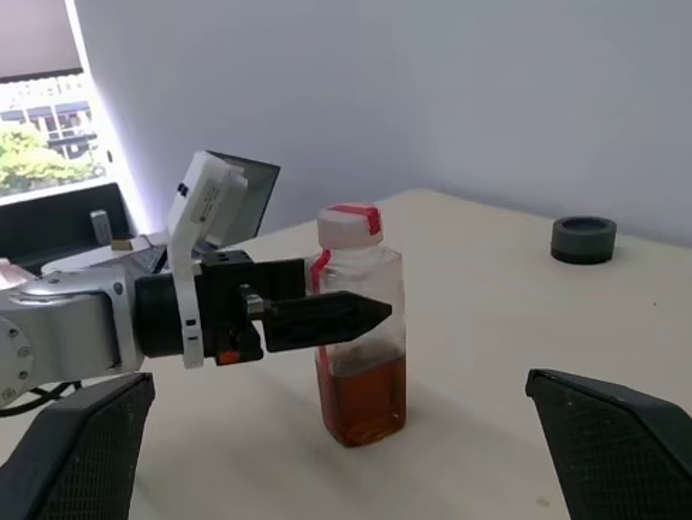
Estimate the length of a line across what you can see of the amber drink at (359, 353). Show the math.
True size ≈ 15.6 cm
Edge pixels: (352, 205), (364, 444)
Apparent size = √((364 − 352)² + (444 − 205)²) = 239 px
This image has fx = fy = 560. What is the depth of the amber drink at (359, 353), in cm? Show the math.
Depth = focal length × true size ÷ apparent size = 560 × 15.6 ÷ 239 = 36.6 cm
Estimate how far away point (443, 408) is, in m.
0.40
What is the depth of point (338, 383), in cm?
35.4
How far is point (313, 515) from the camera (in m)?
0.33
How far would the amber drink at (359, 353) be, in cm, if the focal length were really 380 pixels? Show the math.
Depth = focal length × true size ÷ apparent size = 380 × 15.6 ÷ 239 = 24.8 cm
